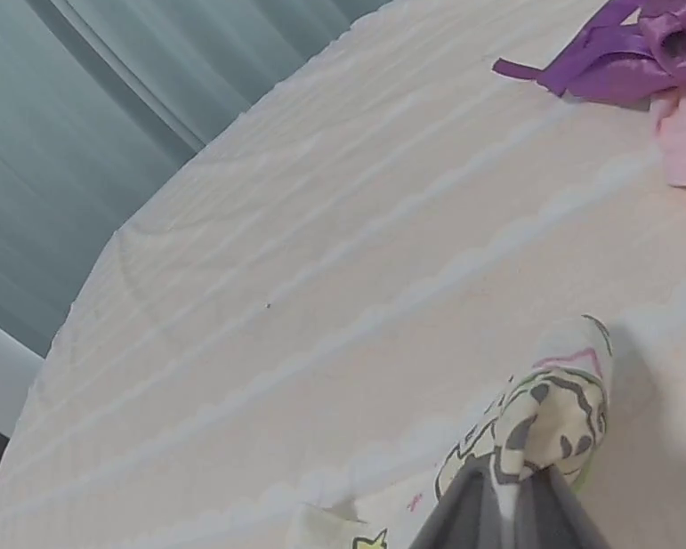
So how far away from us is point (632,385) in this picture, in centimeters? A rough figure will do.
Approximately 12 cm.
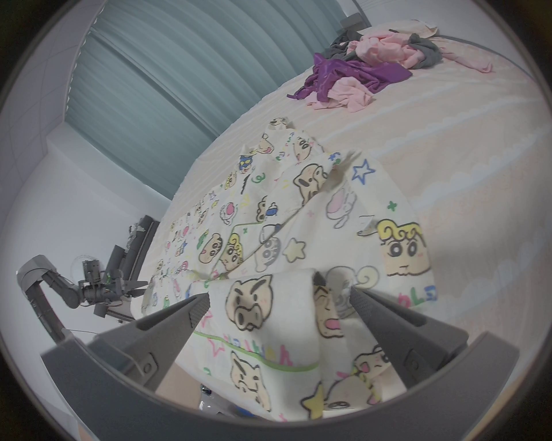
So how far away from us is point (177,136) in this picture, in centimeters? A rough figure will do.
Approximately 138 cm.
